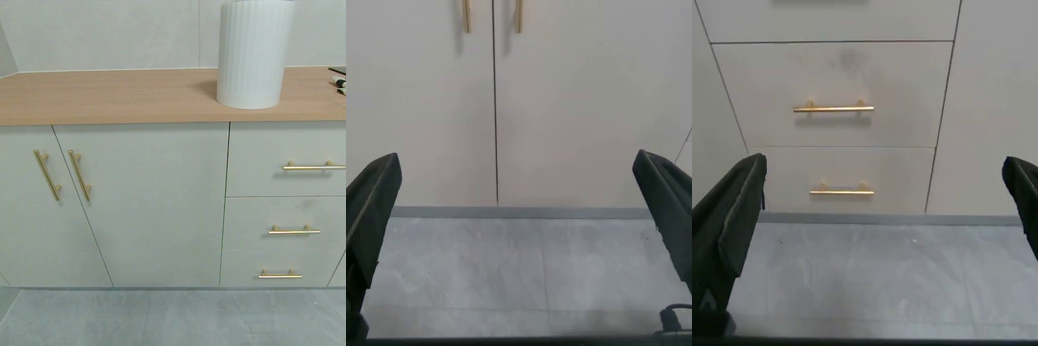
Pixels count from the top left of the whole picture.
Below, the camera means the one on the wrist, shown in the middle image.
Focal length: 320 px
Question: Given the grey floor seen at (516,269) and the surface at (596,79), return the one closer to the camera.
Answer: The surface at (596,79).

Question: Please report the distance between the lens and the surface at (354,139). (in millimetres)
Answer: Approx. 680 millimetres.

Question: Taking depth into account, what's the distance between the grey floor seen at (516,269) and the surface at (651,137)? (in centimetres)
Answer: Approx. 47.5 centimetres.

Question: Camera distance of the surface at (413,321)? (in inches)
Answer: Approx. 29.2 inches.

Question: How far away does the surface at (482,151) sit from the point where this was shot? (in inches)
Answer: Approx. 28.4 inches.

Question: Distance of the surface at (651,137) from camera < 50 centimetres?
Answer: No.

